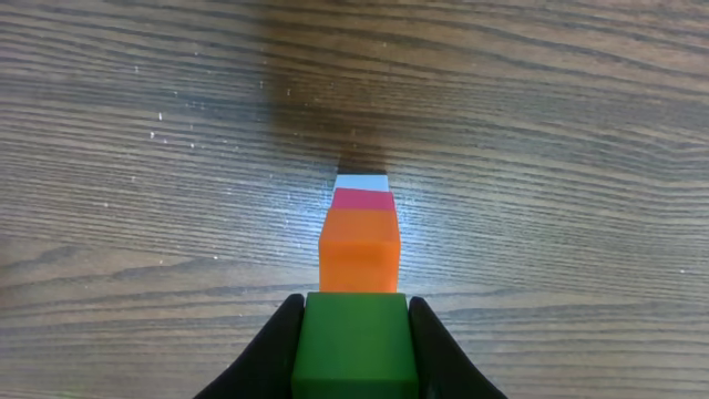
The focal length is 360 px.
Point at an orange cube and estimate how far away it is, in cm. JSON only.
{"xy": [360, 242], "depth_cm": 11.9}
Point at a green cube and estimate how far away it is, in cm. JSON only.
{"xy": [356, 361], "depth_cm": 7.8}
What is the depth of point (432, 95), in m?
0.170
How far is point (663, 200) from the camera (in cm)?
18.4
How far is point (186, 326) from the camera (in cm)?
22.4
